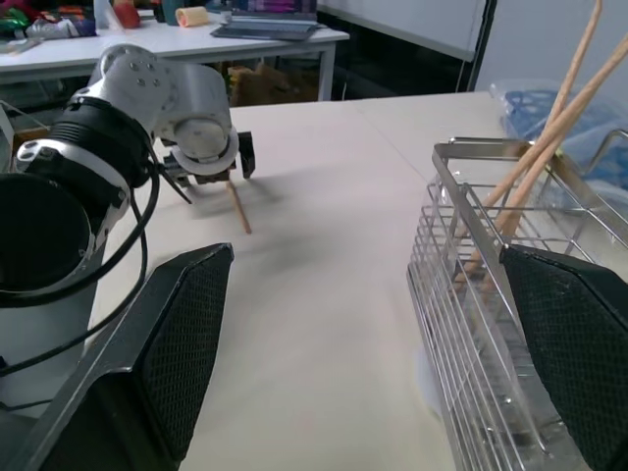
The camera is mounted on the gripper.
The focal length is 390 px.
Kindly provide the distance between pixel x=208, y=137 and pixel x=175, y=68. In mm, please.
63 mm
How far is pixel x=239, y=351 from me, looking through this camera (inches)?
12.0 in
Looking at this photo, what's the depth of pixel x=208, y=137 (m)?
0.352 m
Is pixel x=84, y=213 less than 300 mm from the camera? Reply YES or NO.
YES
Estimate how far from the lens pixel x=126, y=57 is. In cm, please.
27.7 cm
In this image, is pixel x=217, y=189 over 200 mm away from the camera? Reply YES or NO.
YES
